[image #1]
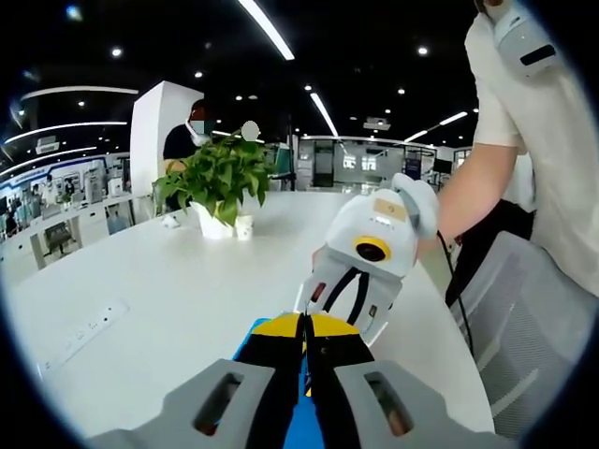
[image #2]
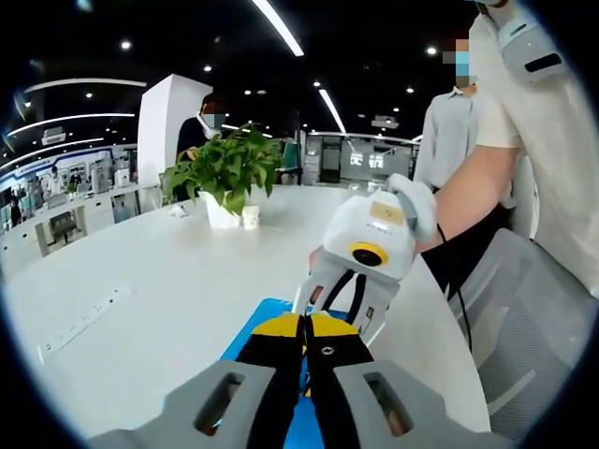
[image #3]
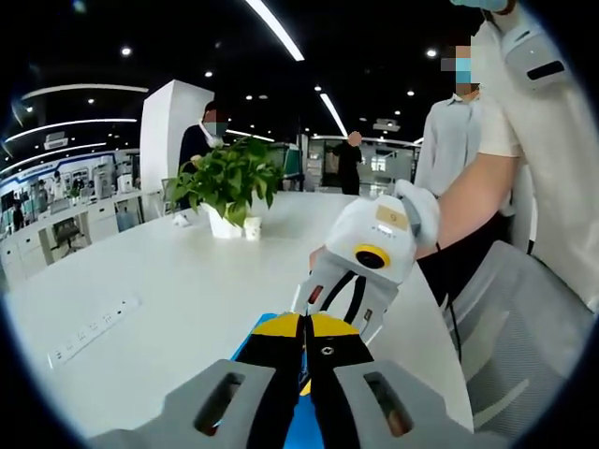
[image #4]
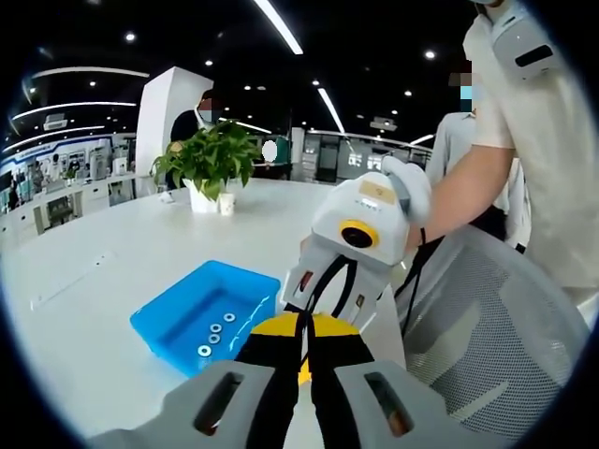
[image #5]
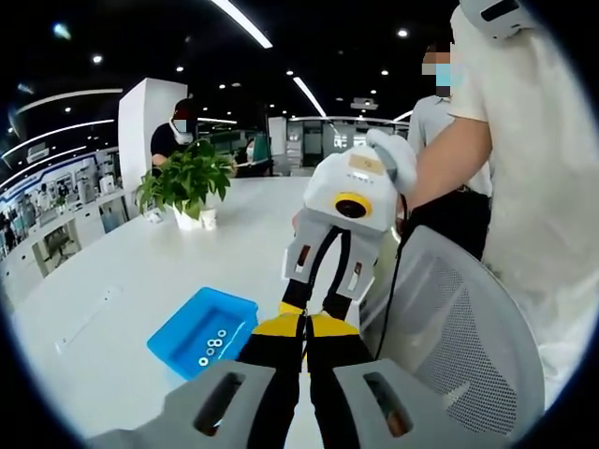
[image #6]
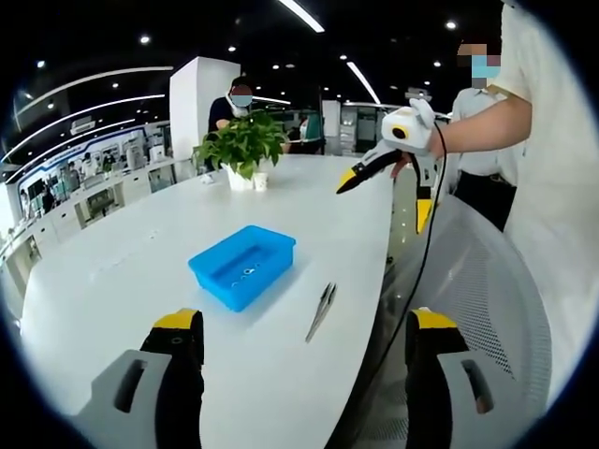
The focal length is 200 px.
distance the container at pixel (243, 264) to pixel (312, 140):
1676mm.
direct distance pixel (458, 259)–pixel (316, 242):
294mm.
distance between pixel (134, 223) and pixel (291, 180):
735mm.
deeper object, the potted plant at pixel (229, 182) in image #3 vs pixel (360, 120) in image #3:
Pixel (360, 120) in image #3.
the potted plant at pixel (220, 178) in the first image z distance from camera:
451mm.
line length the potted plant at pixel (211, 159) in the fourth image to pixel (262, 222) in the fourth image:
252mm.
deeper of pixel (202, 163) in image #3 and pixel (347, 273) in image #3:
Pixel (202, 163) in image #3.
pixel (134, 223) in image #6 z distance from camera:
552mm.
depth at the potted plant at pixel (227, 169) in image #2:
503mm.
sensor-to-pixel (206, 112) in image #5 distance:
3994mm.
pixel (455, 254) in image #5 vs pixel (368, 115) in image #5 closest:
Pixel (455, 254) in image #5.
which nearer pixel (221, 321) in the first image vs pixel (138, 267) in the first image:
Pixel (221, 321) in the first image.
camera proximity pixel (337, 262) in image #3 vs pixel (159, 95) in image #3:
Pixel (337, 262) in image #3.
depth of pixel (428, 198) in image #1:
142mm.
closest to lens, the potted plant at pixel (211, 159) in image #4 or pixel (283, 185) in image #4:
The potted plant at pixel (211, 159) in image #4.
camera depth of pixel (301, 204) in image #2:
996mm.
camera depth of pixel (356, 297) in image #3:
174mm.
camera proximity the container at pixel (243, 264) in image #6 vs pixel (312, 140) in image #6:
The container at pixel (243, 264) in image #6.
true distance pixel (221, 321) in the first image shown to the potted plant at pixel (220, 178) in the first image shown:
336mm.
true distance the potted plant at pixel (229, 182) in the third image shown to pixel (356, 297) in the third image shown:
439mm.
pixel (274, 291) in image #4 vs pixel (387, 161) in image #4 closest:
Pixel (387, 161) in image #4.
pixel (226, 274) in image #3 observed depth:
423mm.
